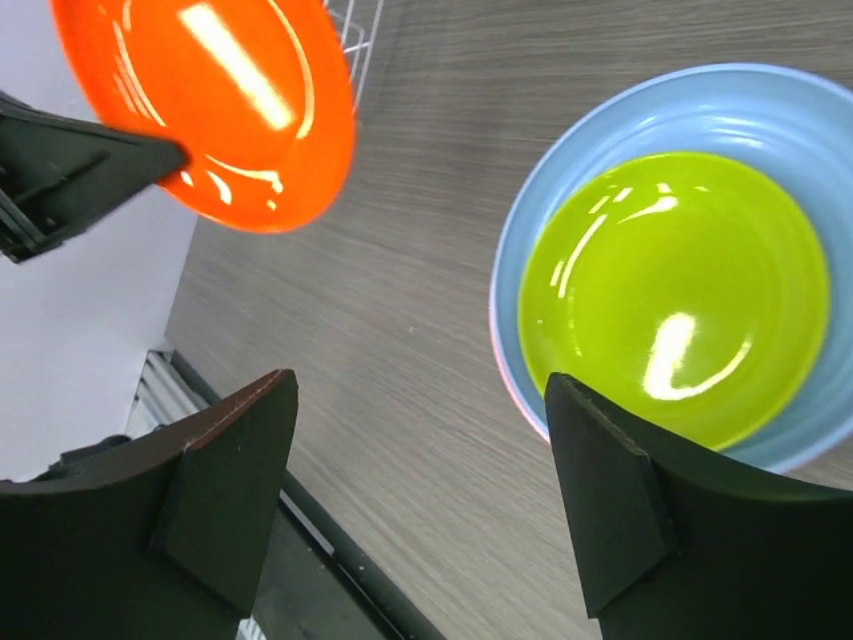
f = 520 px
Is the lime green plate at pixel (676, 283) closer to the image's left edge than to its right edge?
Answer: no
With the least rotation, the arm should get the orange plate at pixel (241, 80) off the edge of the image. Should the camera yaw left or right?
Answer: right
